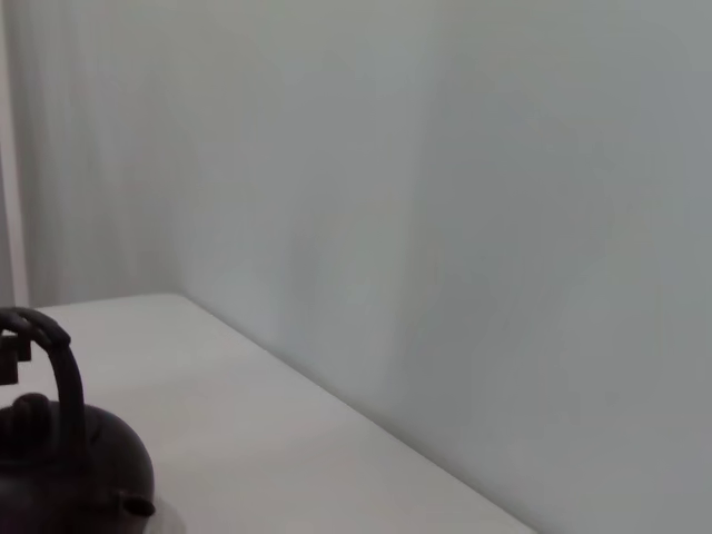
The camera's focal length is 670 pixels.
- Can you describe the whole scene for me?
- A white surface runs along a plain, pale grey wall and is mostly empty. At the lower left, partly cut off by the edge of the picture, sits a black, rounded object with an arched handle, resembling a teapot. A pale vertical strip stands near the left edge behind it.
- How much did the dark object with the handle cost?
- I can't tell its price from a photo.
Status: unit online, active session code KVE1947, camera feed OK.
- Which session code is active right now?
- The active session code is KVE1947.
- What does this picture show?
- It shows a dark, rounded object with a curved handle, like a teapot or kettle, on a white surface beside a pale wall.
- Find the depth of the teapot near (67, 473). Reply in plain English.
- The teapot near (67, 473) appears at a camera distance of 36.9 centimeters.
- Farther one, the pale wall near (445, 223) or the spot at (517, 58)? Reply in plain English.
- Measured from the camera, the farther of the pale wall near (445, 223) and the spot at (517, 58) is the pale wall near (445, 223).
